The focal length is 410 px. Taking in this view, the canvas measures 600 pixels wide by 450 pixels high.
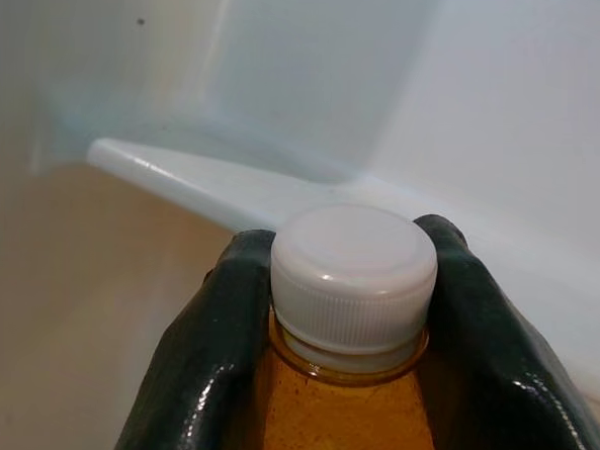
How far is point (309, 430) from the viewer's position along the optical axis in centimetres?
7.2

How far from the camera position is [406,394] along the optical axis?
0.07 meters

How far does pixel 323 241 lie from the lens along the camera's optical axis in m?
0.07

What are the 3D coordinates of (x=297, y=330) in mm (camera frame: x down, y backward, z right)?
(17, -68, 0)

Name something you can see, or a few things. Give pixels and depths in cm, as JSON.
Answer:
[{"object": "white cap", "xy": [353, 276], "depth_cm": 6.4}]

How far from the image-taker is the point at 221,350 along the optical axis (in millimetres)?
58

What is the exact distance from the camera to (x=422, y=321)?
68 mm

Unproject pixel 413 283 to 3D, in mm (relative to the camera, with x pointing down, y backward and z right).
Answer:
(9, -65, 18)

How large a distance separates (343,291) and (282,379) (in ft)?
0.07

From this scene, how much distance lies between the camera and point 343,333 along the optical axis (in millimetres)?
65

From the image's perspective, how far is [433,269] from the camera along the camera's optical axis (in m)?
0.07

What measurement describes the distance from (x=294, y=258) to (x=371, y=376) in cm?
2.4

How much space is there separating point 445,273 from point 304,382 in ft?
0.10

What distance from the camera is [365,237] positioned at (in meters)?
0.07

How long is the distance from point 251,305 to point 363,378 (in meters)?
0.02
